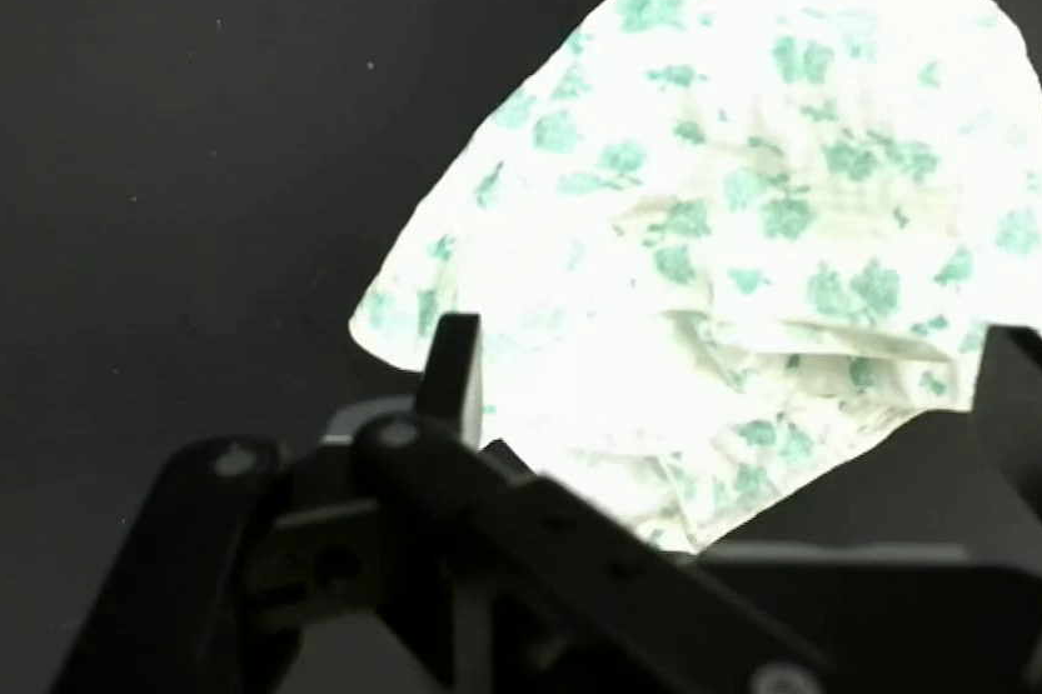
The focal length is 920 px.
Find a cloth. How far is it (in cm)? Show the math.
Position in the image: (737, 223)
Endpoints: (529, 463), (991, 2)
Span in the image = √((991 − 529)² + (463 − 2)²) = 653 px
Physical span ≈ 19.3 cm
Distance from the camera = focal length × physical span / span in the image = 920 × 19.3 / 653 = 27.2 cm
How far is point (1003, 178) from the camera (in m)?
0.236
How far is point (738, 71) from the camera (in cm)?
23.6
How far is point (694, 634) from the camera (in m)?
0.074
